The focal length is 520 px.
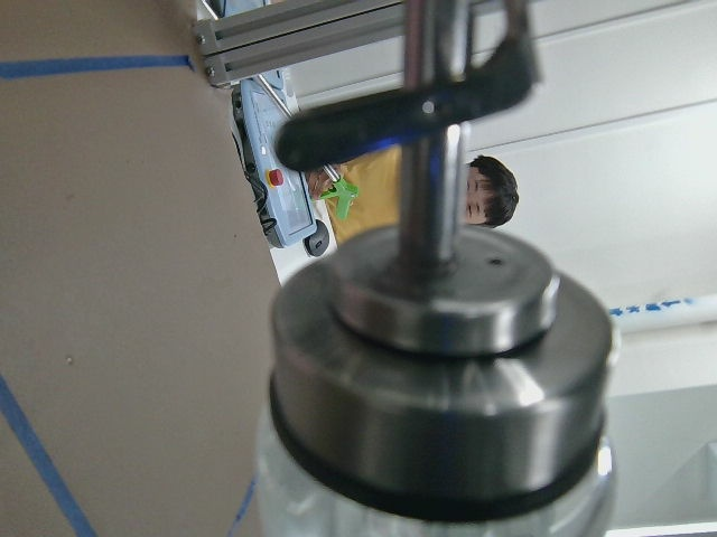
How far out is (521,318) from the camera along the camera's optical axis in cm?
15.5

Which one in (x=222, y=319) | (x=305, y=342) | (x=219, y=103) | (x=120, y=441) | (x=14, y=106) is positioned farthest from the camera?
(x=219, y=103)

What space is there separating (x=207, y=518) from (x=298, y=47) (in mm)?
454

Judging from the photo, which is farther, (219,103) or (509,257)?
(219,103)

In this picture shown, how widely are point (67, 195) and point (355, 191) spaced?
89.5 cm

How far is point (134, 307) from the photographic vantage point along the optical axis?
38.9 cm

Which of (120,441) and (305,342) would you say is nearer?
(305,342)

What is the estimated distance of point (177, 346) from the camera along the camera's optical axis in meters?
0.43

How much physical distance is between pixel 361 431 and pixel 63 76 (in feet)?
1.13

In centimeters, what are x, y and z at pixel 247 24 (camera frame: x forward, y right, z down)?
(53.4, -11.6, -25.1)

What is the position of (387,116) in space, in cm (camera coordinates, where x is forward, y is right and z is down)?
(13.3, 0.7, -3.9)

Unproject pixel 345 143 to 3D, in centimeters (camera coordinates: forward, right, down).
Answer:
(13.2, -0.4, -3.1)

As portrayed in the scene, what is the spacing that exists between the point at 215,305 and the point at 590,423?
405 millimetres

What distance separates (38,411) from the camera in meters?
0.29

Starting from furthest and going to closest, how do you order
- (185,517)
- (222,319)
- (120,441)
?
(222,319), (185,517), (120,441)

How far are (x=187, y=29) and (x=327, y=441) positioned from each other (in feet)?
1.71

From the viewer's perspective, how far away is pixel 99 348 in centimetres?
34.6

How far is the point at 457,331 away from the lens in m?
0.15

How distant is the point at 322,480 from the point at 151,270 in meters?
0.31

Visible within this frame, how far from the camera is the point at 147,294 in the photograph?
0.41 m

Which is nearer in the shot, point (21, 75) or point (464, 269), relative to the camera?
point (464, 269)

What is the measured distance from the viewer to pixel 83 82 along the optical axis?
0.38m

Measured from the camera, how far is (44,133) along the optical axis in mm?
332
